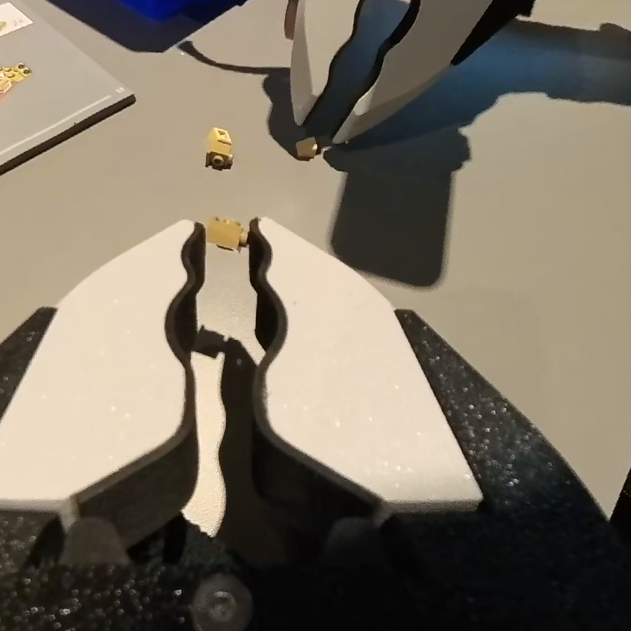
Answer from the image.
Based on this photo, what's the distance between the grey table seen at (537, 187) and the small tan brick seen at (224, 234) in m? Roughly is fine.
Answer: 0.18 m
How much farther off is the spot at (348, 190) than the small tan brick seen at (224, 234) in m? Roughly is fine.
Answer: 0.09 m
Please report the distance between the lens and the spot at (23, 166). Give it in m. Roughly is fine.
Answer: 0.19 m
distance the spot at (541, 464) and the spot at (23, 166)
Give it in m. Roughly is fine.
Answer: 0.21 m
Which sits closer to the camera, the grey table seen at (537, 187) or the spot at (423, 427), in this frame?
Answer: the spot at (423, 427)
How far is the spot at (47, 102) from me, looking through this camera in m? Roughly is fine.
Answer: 0.20 m
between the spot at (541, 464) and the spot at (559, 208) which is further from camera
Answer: the spot at (559, 208)
